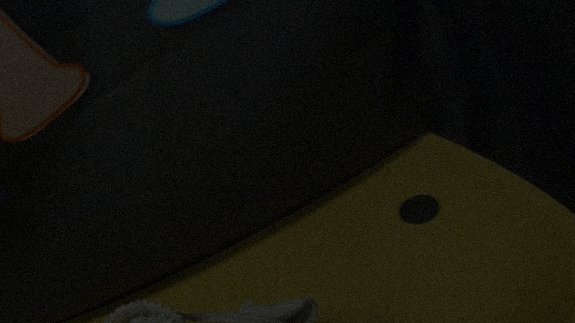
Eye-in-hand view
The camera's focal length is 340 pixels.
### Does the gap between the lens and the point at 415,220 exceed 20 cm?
yep

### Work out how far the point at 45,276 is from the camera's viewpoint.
39.7 cm

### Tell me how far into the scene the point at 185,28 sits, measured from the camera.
42.2 cm

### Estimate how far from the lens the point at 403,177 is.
51.5 cm

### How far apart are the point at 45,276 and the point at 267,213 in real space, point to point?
38.3 cm

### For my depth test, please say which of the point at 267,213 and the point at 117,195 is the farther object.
the point at 267,213

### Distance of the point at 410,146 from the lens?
58.7 cm

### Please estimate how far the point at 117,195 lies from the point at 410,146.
50.4 cm

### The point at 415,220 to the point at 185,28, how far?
41.2 cm

